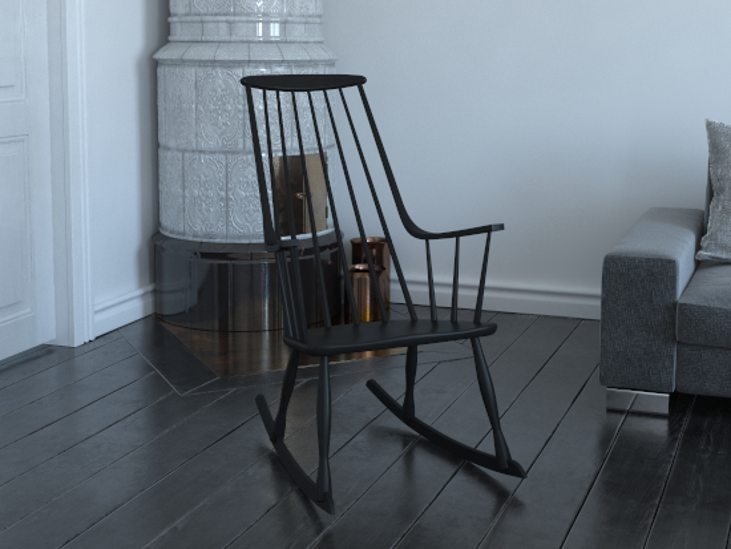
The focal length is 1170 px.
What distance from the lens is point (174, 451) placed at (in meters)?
3.24

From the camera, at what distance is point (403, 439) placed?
332cm

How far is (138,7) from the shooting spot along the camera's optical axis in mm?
4518

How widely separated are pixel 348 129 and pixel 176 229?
0.87m

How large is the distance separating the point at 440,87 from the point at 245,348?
1349mm

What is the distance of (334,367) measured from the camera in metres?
4.02

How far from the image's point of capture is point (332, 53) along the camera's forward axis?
4.56 m

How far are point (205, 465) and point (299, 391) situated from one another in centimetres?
67

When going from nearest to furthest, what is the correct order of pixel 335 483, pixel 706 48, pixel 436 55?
1. pixel 335 483
2. pixel 706 48
3. pixel 436 55

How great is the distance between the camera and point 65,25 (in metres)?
4.06

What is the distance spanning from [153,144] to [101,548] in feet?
7.73

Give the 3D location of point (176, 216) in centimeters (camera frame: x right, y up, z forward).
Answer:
(-73, 23, 453)

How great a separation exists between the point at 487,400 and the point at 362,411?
2.18 feet

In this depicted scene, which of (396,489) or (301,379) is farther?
(301,379)

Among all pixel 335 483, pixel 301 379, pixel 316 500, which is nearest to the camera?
pixel 316 500

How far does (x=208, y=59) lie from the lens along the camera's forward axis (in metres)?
4.31

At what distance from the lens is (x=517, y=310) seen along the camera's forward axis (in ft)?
15.6

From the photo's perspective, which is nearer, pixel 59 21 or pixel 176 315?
pixel 59 21

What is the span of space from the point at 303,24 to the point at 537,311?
1.48 m

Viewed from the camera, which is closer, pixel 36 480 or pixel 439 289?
pixel 36 480

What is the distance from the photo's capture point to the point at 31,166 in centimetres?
409

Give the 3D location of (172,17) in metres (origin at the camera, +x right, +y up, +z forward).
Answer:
(-0.75, 0.99, 4.48)

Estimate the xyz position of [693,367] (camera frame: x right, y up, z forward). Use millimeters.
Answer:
(958, -271, 3419)
